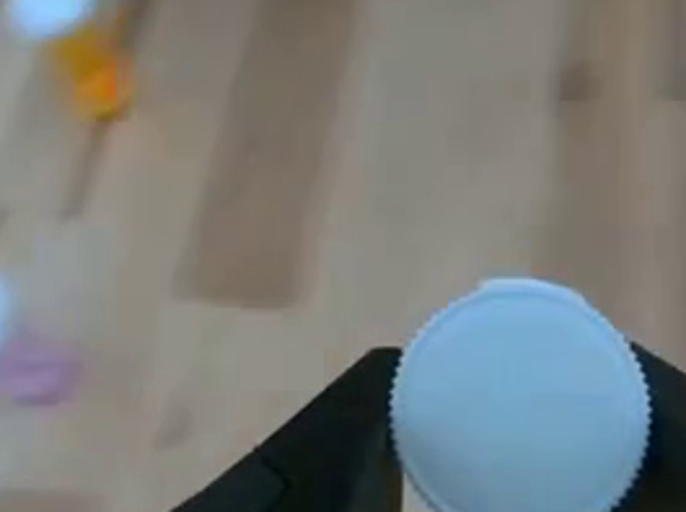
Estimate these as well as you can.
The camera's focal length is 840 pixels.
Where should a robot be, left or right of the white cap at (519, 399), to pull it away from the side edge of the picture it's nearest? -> Left.
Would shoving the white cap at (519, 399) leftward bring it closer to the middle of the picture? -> Yes.
